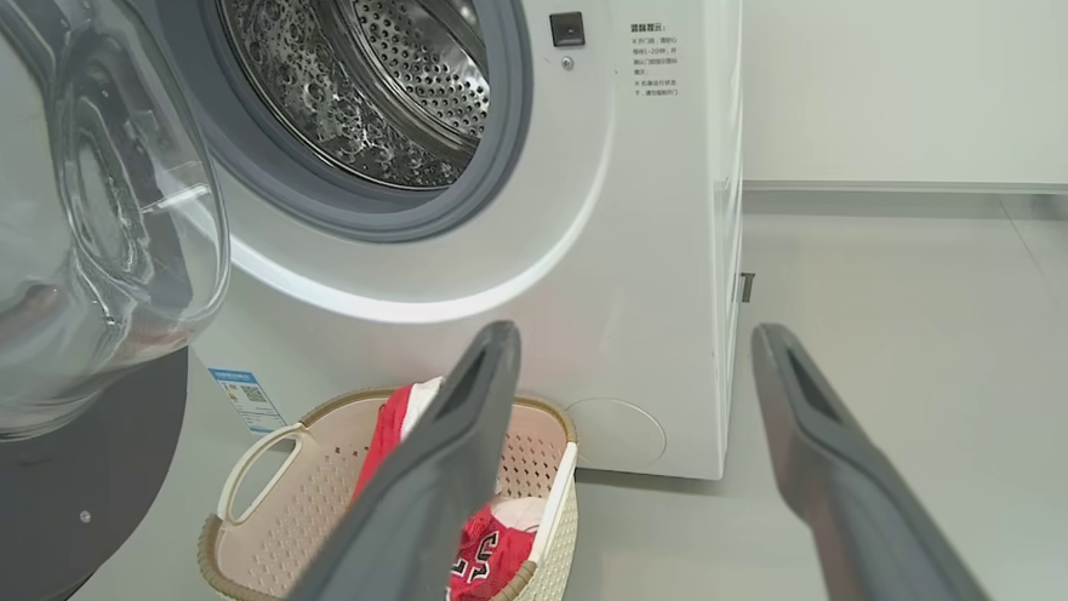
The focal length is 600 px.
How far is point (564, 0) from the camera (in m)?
0.375
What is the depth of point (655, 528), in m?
0.593
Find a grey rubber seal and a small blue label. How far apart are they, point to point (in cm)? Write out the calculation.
Grey rubber seal: at (518, 93), depth ≈ 41.5 cm
Small blue label: at (244, 398), depth ≈ 67.7 cm
Gap across the image ≈ 42.6 cm
Depth gap = 67.7 − 41.5 = 26.2 cm
Straight-line distance = √(gap across the image² + depth gap²) = √(42.6² + 26.2²) = 50.0 cm
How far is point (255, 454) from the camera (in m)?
0.519
